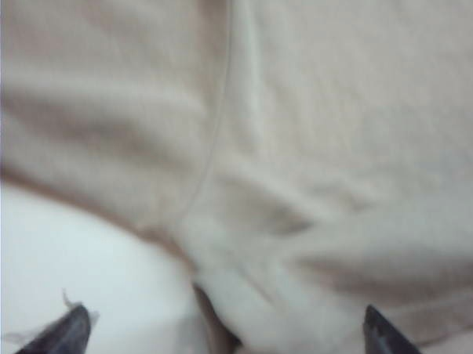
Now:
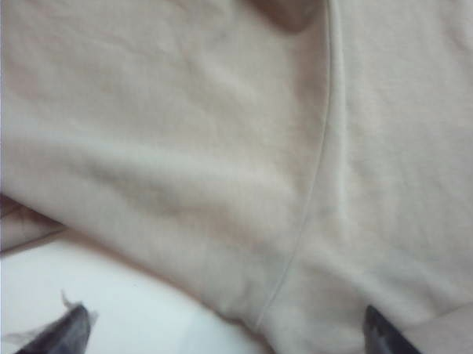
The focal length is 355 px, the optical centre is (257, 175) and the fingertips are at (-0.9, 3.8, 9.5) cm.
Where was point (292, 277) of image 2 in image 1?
[205, 191]
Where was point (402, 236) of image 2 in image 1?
[320, 146]
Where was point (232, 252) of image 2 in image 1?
[146, 171]
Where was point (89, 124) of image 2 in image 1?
out of view
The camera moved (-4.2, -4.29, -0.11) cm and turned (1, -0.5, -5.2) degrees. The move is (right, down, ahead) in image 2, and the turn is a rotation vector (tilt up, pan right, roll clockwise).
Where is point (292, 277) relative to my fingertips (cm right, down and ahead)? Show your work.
In image 1: (205, 191)
Lens distortion: small
Corrected for the turn = (205, 191) rotated by (-1, 0.5, 5.2) degrees = (207, 193)
Shift in x = 207 - 292 = -85 px
Pixels from centre = 207 - 257 = -50 px
Depth = (focal length * move right - pixels from centre * move ahead) / shift = (355 * (-4.2) - (-50) * (-0.11)) / (-85) = (-1491 - 5.5) / (-85) = -1496.5 / (-85) = 17.6 cm
Right of the camera = (x - centre x) * depth / focal length = (292 - 257) * 17.6 / 355 = 1.7 cm
Down from the camera = (y - centre y) * depth / focal length = (277 - 175) * 17.6 / 355 = 5.1 cm
Offset = (right, down, depth) - fingertips = (1.7, 5.1, 17.6) - (-0.9, 3.8, 9.5) = (2.6, 1.3, 8.1) cm
If I closed now, would that point be between the fingertips? no
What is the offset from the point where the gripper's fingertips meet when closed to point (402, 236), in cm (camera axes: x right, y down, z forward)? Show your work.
In image 1: (320, 146)
Lens distortion: small
Corrected for the turn = (320, 146) rotated by (-1, 0.5, 5.2) degrees = (325, 158)
Shift in y = 158 - 236 = -78 px
Pixels from centre = 158 - 175 = -17 px
Depth = (focal length * move down - pixels from centre * move ahead) / shift = (355 * (-4.29) - (-17) * (-0.11)) / (-78) = (-1522.95 - 1.87) / (-78) = -1524.82 / (-78) = 19.5 cm
Right of the camera = (x - centre x) * depth / focal length = (402 - 257) * 19.5 / 355 = 8.0 cm
Down from the camera = (y - centre y) * depth / focal length = (236 - 175) * 19.5 / 355 = 3.4 cm
Offset = (right, down, depth) - fingertips = (8.0, 3.4, 19.5) - (-0.9, 3.8, 9.5) = (8.9, -0.4, 10.0) cm
If I closed now, would that point be between the fingertips? no
